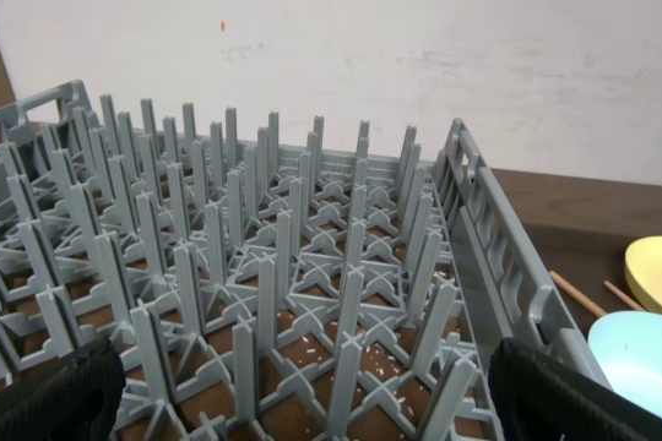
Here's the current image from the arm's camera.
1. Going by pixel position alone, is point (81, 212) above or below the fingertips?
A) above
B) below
A
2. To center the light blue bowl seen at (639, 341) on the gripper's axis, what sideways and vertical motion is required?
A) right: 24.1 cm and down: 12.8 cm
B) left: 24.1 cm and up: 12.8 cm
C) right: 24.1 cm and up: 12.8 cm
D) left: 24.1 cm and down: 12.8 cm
A
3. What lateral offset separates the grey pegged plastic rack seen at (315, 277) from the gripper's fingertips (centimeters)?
right: 1.3 cm
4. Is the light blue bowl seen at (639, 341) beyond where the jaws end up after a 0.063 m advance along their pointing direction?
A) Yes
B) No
A
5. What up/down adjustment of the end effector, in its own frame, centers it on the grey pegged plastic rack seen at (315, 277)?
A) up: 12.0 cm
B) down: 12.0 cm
B
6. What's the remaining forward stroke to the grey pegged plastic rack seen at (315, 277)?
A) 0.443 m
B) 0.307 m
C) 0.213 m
C
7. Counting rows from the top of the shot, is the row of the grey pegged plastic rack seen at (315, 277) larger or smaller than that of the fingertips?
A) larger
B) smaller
B
